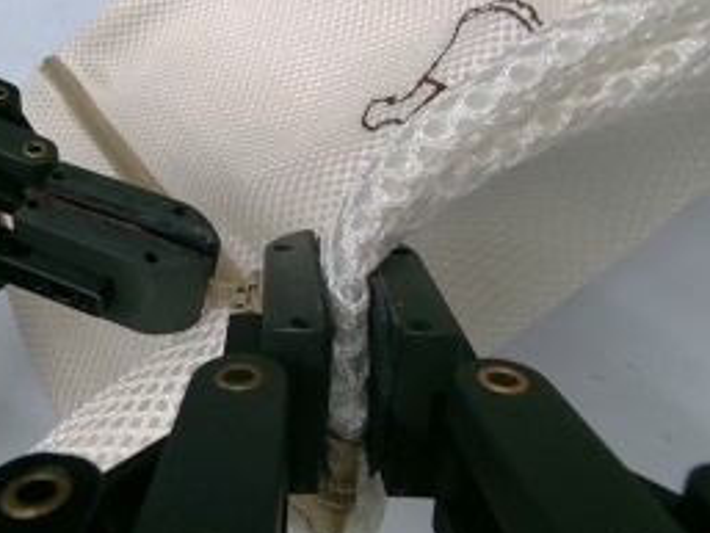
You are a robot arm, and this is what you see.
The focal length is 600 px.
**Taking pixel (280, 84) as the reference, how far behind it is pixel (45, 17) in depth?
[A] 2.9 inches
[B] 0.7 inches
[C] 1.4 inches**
A

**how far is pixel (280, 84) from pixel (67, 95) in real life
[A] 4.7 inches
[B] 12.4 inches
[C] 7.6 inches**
A

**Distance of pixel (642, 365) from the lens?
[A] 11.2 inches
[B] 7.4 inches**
B

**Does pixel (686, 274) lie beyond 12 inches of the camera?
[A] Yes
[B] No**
B

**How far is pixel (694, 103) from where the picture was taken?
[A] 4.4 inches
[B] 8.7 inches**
A

